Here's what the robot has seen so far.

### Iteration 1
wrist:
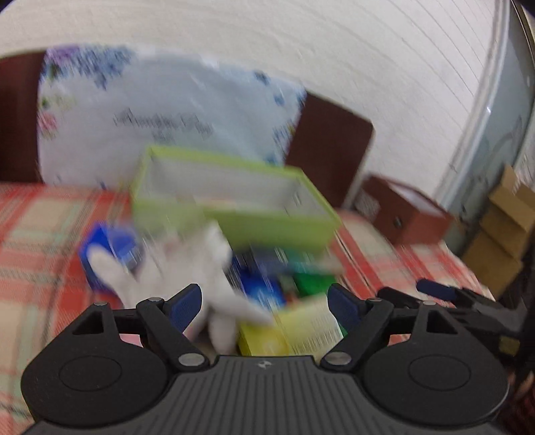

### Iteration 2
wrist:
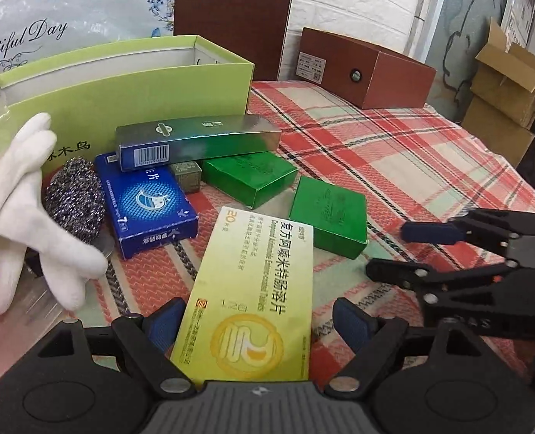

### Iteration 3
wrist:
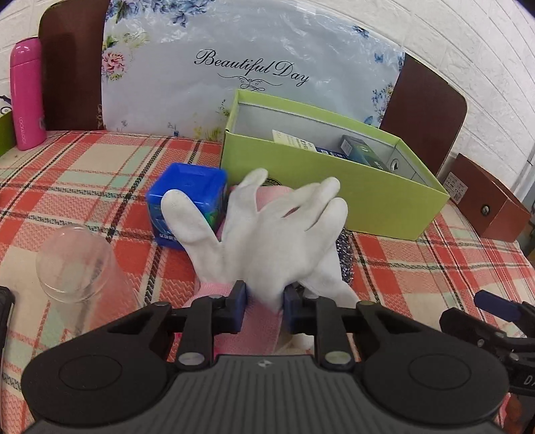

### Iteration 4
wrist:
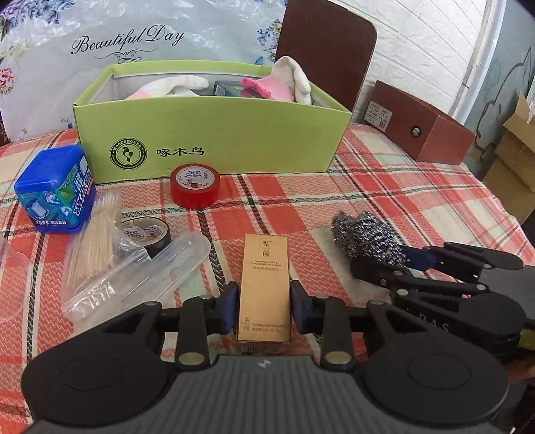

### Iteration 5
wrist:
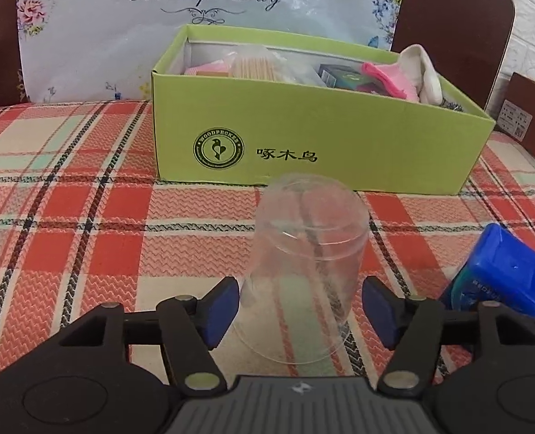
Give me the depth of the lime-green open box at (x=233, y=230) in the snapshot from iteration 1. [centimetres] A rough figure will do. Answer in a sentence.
The lime-green open box at (x=233, y=230) in the snapshot from iteration 1 has a depth from the camera of 30 centimetres.
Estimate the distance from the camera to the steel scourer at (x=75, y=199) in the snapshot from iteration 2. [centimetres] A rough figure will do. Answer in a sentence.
The photo places the steel scourer at (x=75, y=199) in the snapshot from iteration 2 at a depth of 15 centimetres.
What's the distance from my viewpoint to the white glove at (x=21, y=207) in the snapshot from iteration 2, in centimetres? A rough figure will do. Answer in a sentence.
The distance from the camera to the white glove at (x=21, y=207) in the snapshot from iteration 2 is 10 centimetres.
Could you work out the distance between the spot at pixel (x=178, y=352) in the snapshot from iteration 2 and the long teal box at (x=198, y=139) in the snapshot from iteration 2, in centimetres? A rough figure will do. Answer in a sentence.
The direct distance between the spot at pixel (x=178, y=352) in the snapshot from iteration 2 and the long teal box at (x=198, y=139) in the snapshot from iteration 2 works out to 16 centimetres.
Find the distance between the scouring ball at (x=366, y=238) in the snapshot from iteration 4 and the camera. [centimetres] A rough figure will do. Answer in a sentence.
The distance from the camera to the scouring ball at (x=366, y=238) in the snapshot from iteration 4 is 19 centimetres.
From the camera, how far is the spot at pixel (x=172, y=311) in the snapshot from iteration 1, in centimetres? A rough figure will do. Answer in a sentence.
Relative to the camera, the spot at pixel (x=172, y=311) in the snapshot from iteration 1 sits at a depth of 10 centimetres.
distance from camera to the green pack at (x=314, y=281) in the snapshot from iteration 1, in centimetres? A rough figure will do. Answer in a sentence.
The distance between the lens and the green pack at (x=314, y=281) in the snapshot from iteration 1 is 32 centimetres.
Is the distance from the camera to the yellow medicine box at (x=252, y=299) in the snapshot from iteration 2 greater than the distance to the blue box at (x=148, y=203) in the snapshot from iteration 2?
No
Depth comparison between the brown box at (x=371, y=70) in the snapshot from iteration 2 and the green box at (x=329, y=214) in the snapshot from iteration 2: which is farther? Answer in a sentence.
Comparing how far the brown box at (x=371, y=70) in the snapshot from iteration 2 and the green box at (x=329, y=214) in the snapshot from iteration 2 are from the camera, the farther is the brown box.
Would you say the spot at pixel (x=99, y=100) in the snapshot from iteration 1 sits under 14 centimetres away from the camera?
No
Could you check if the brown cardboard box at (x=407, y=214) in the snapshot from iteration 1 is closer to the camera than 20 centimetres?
No
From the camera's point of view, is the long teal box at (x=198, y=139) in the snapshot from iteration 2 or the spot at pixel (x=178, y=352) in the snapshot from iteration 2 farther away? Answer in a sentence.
Of the spot at pixel (x=178, y=352) in the snapshot from iteration 2 and the long teal box at (x=198, y=139) in the snapshot from iteration 2, the more remote from the camera is the long teal box at (x=198, y=139) in the snapshot from iteration 2.
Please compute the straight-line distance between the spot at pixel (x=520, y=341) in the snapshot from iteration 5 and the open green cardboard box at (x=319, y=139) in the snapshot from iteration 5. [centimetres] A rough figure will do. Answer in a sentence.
The vector from the spot at pixel (x=520, y=341) in the snapshot from iteration 5 to the open green cardboard box at (x=319, y=139) in the snapshot from iteration 5 has a length of 19 centimetres.
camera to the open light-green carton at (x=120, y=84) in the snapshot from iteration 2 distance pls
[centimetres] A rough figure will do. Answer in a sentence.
The open light-green carton at (x=120, y=84) in the snapshot from iteration 2 is at a depth of 19 centimetres.
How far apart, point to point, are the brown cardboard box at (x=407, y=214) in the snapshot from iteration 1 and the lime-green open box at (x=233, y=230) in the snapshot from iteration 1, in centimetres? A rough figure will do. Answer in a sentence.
Going straight from the brown cardboard box at (x=407, y=214) in the snapshot from iteration 1 to the lime-green open box at (x=233, y=230) in the snapshot from iteration 1 covers 41 centimetres.
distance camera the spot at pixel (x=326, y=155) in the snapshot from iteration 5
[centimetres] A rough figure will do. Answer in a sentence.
The spot at pixel (x=326, y=155) in the snapshot from iteration 5 has a depth from the camera of 25 centimetres.
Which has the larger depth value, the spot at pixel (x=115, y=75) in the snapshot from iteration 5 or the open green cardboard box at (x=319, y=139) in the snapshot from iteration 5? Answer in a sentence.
Between the spot at pixel (x=115, y=75) in the snapshot from iteration 5 and the open green cardboard box at (x=319, y=139) in the snapshot from iteration 5, the object deeper in the scene is the spot at pixel (x=115, y=75) in the snapshot from iteration 5.
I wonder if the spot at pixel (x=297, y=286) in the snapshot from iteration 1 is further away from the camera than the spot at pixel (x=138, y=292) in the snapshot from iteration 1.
Yes
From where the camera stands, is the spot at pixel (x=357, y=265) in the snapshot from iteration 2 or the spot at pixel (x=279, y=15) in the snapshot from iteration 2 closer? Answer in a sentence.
Measured from the camera, the closer of the spot at pixel (x=357, y=265) in the snapshot from iteration 2 and the spot at pixel (x=279, y=15) in the snapshot from iteration 2 is the spot at pixel (x=357, y=265) in the snapshot from iteration 2.
